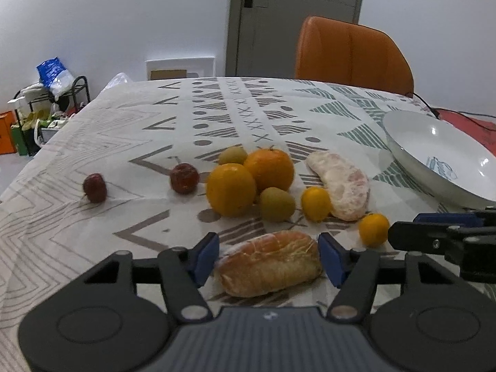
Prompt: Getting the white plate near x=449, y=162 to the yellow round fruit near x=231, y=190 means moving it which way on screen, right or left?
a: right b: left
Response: b

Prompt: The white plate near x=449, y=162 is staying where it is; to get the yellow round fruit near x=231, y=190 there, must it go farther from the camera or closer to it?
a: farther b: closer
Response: a

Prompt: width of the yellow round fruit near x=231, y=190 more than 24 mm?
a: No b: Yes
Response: b

